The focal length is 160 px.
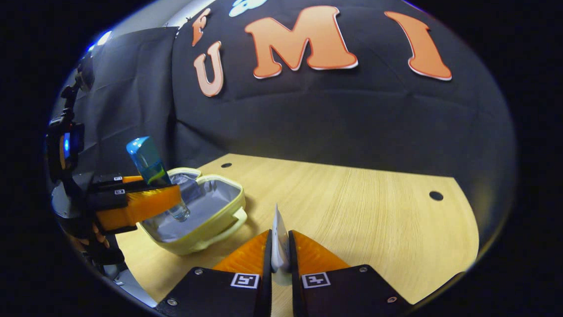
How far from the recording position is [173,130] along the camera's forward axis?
0.837 metres

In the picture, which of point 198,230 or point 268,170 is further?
point 268,170

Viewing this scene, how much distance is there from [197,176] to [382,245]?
0.595 m

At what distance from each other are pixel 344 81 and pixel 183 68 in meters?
0.870

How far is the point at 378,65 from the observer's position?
28.9 cm

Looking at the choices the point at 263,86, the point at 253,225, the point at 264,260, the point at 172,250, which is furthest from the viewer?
the point at 263,86

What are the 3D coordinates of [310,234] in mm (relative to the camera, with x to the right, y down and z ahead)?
(63, 182, 299)

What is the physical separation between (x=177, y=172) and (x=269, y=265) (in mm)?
631

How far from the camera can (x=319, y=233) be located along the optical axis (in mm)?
296

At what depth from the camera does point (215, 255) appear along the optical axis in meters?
0.260

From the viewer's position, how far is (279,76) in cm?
45.6

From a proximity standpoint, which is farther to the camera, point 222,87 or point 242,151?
point 242,151

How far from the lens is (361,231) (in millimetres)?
272

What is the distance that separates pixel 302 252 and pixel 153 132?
1.021 metres

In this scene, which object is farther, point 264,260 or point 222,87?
point 222,87

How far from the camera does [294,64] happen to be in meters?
0.409

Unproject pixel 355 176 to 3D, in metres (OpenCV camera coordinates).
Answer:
(0.240, 0.065, 0.472)

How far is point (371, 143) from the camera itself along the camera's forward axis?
436 millimetres

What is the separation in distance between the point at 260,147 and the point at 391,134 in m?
0.516

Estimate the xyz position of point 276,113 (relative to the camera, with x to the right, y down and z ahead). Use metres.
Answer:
(-0.018, -0.182, 0.548)

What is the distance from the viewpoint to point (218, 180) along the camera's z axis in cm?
45.3

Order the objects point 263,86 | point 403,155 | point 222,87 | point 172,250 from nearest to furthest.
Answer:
1. point 172,250
2. point 403,155
3. point 263,86
4. point 222,87

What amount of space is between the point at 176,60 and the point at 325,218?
3.917 feet
